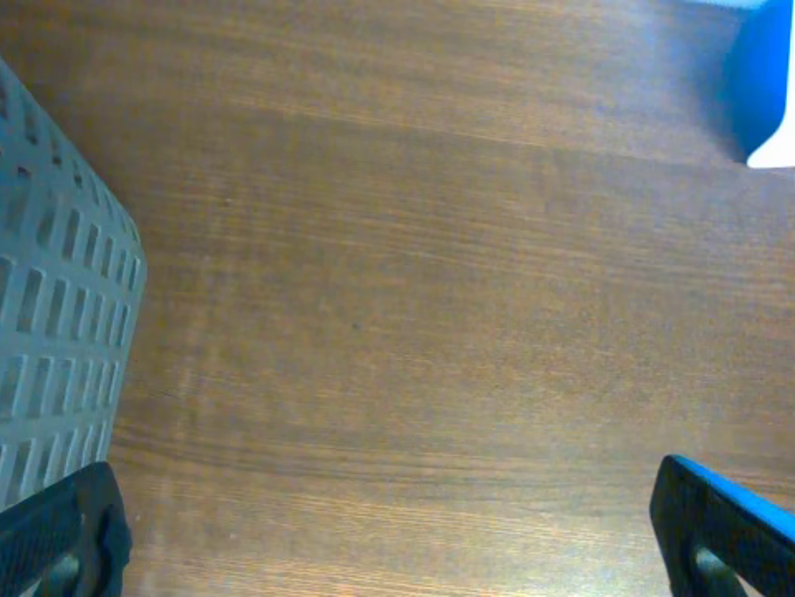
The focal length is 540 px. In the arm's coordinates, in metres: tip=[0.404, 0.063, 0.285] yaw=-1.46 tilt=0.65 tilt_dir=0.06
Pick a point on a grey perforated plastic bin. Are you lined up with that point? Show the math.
Grey perforated plastic bin: at (4, 264)
Going straight down, the gripper lands at: (372, 425)
Error right in the picture ~ -0.148 m
Error up in the picture ~ 0.068 m
Picture right, in the arm's axes = (cos(yaw), sin(yaw)) = (cos(-1.46), sin(-1.46)) = (0.111, -0.994)
Picture up, in the arm's axes = (-sin(yaw), cos(yaw)) = (0.994, 0.111)
Move = error right * picture right + error up * picture up = -0.148 * (0.111, -0.994) + 0.068 * (0.994, 0.111) = (0.051, 0.155) m
Goal = tip + move = (0.404, 0.063) + (0.051, 0.155) = (0.455, 0.218) m
Distance to move = sqrt(0.051**2 + 0.155**2) = 0.163 m
Lined up (within 0.02 m)? 0.163 >= 0.02, so no
